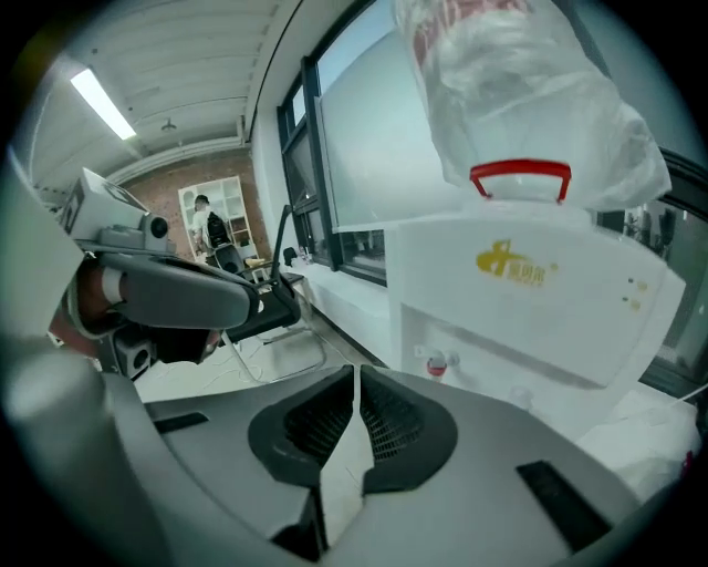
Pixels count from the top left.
From the camera, how far is the spot at pixel <281, 369> (meters)?
1.03 meters
From the camera, how far is the spot at pixel <306, 219> (meters)?
2.00 meters
From the camera, how far is the spot at pixel <316, 306> (meters)?
1.56 meters
From the camera, how far is the spot at pixel <274, 282> (meters)?
0.74 meters
From the camera, how far is the spot at pixel <228, 178> (meters)?
2.04 meters
